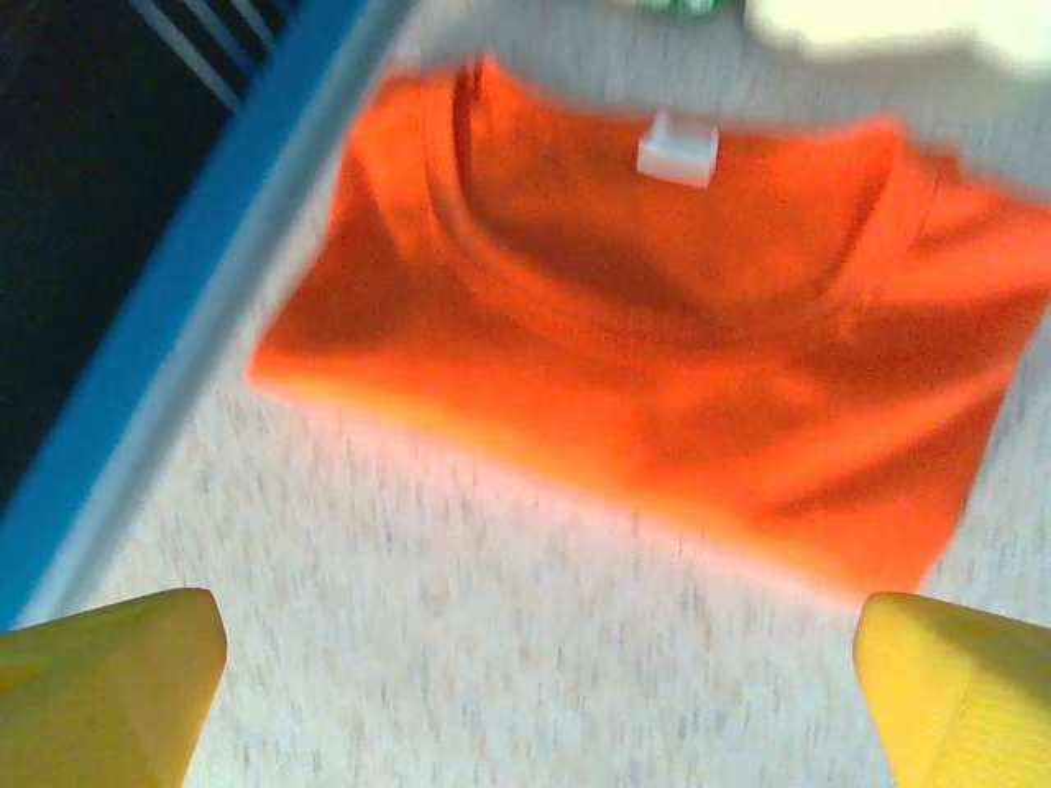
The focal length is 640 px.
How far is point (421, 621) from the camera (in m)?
0.23
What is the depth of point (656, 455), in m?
0.21
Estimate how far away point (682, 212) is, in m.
0.23
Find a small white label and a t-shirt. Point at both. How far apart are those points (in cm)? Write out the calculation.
Small white label: pixel (677, 148), depth ~ 22.9 cm
T-shirt: pixel (657, 378), depth ~ 21.4 cm
Gap in the image plane ~ 8.4 cm
Depth gap = 22.9 - 21.4 = 1.5 cm
Straight-line distance = sqrt(gap in the image plane**2 + depth gap**2) = sqrt(8.4**2 + 1.5**2) = 8.5 cm
